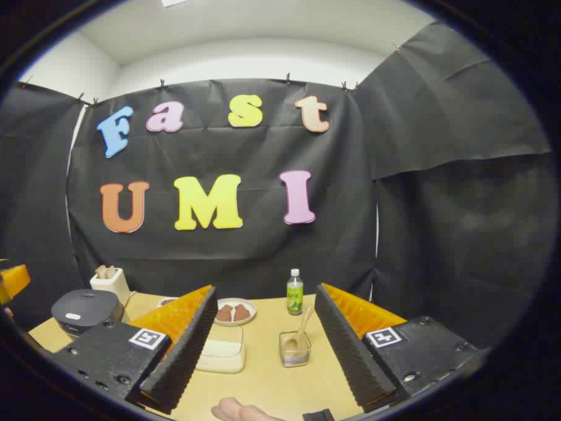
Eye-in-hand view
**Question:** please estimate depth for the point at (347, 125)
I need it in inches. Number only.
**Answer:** 43.6

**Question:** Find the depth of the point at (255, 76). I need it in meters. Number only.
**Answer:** 1.096

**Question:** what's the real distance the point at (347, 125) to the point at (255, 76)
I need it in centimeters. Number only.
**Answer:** 75.8

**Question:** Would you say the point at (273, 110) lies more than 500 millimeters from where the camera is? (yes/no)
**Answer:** yes

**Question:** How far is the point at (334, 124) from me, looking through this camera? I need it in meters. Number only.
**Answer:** 1.093

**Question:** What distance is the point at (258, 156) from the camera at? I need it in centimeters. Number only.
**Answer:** 104.3

